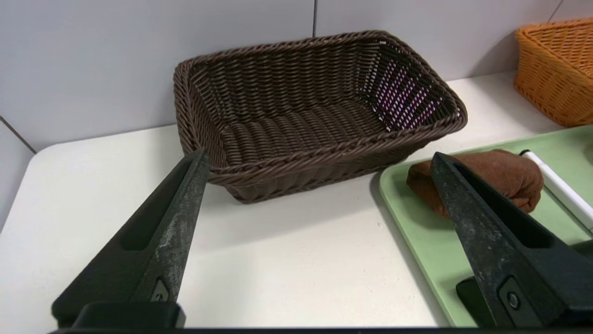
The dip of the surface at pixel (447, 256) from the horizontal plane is 0 deg.
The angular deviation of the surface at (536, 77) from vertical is 21 deg.
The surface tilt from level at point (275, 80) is 82 deg.
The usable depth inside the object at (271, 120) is 3.7 inches.
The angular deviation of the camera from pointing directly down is 40 deg.
